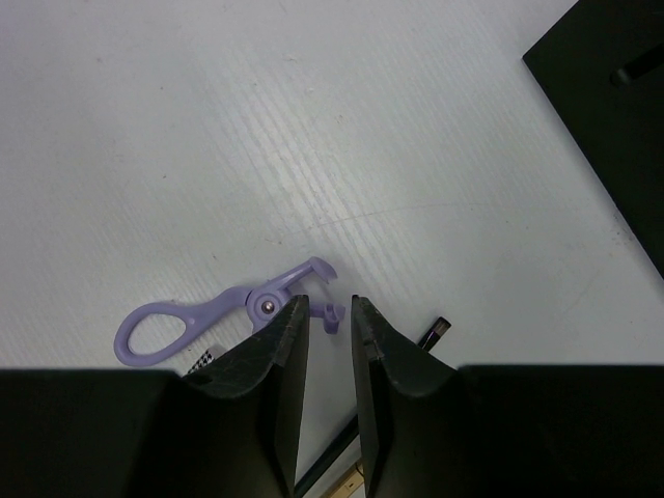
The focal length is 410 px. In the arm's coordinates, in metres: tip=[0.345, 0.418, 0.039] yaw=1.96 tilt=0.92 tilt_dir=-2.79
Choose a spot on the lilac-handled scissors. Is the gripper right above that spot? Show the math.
Lilac-handled scissors: at (264, 301)
Where the gripper would land: (325, 299)
Gap right in the image: about -0.027 m
Gap up in the image: about -0.001 m
Image right, in the arm's axes = (cos(yaw), sin(yaw)) = (cos(1.96), sin(1.96)) = (-0.379, 0.925)
Image up, in the arm's axes = (-sin(yaw), cos(yaw)) = (-0.925, -0.379)
Move = gap right * image right + gap up * image up = -0.027 * (-0.379, 0.925) + (-0.001) * (-0.925, -0.379) = (0.011, -0.025) m
New position = tip + move = (0.345, 0.418) + (0.011, -0.025) = (0.356, 0.393) m
Length of the move = sqrt(0.011^2 + (-0.025)^2) = 0.027 m
Lined up (within 0.02 m)? 0.027 >= 0.02, so no
